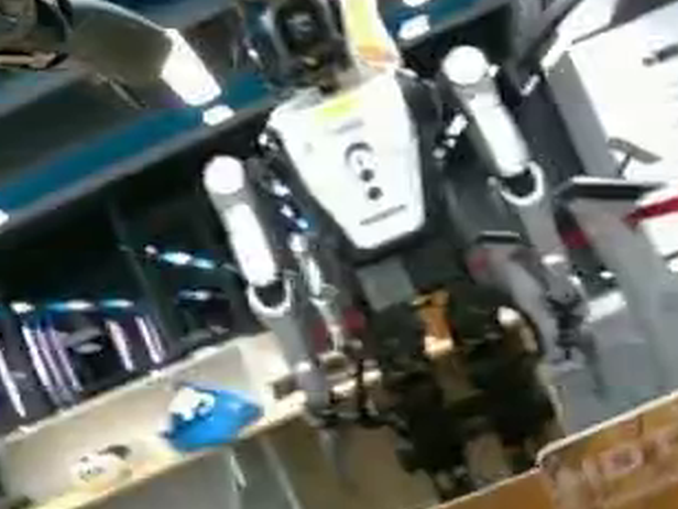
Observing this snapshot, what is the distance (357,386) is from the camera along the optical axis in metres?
1.911

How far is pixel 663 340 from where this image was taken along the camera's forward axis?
8.751ft

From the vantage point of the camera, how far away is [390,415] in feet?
6.220

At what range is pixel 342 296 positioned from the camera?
1.912m

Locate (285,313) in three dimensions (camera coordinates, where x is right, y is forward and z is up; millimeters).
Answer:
(-108, 1829, -117)

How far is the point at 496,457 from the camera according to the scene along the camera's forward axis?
200.1cm

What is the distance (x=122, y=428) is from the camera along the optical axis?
228.9 centimetres

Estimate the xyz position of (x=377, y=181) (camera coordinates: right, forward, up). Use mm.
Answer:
(69, 1804, 134)

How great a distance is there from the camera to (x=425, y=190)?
182.1 centimetres

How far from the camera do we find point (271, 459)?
2.347 metres

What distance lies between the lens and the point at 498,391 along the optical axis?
6.194 ft

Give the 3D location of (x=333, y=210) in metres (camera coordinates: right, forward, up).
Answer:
(-0.014, 1.800, 0.081)
